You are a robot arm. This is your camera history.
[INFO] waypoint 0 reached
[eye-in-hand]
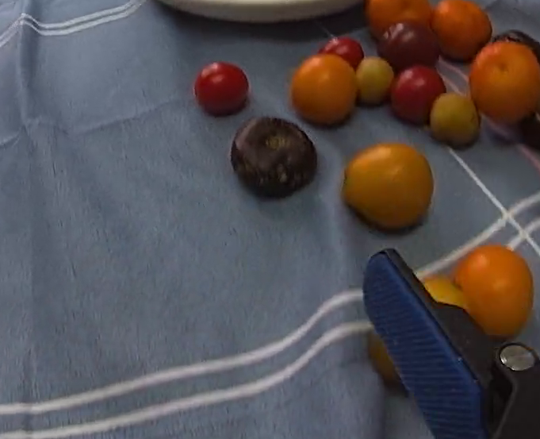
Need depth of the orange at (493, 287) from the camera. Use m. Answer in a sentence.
The z-distance from the camera to the orange at (493, 287) is 0.167 metres.
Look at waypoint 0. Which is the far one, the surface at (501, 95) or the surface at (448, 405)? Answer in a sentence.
As for the surface at (501, 95) and the surface at (448, 405), the farther away is the surface at (501, 95).
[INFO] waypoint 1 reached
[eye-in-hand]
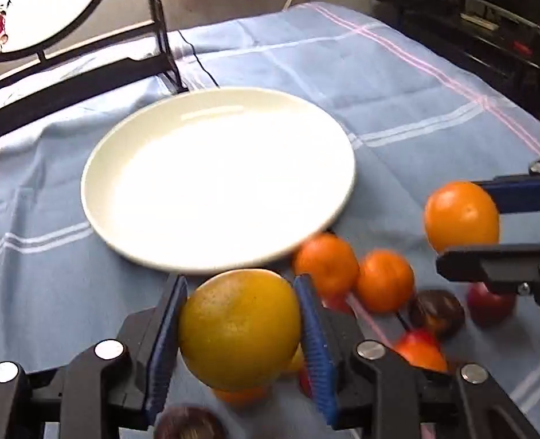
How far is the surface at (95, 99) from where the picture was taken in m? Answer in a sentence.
From the viewpoint of this photo, the surface at (95, 99) is 0.474 metres away.
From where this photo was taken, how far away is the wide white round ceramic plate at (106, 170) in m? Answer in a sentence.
The z-distance from the camera to the wide white round ceramic plate at (106, 170) is 0.323 metres.
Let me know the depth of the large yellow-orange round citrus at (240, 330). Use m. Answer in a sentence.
The distance between the lens and the large yellow-orange round citrus at (240, 330) is 0.091 metres.
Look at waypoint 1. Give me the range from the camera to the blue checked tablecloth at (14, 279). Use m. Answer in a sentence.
The picture puts the blue checked tablecloth at (14, 279) at a depth of 0.252 metres.
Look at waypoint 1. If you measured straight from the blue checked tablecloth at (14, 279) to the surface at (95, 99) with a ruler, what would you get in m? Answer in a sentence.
The surface at (95, 99) lies at a distance from the blue checked tablecloth at (14, 279) of about 0.332 metres.
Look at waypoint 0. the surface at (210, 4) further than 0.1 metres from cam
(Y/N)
Y
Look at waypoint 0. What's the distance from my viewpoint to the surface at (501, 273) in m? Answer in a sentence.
The surface at (501, 273) appears at a camera distance of 0.169 metres.
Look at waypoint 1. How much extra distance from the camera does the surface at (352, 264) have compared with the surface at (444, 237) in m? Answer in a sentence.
The front-to-back separation from the surface at (444, 237) back to the surface at (352, 264) is 0.104 metres.
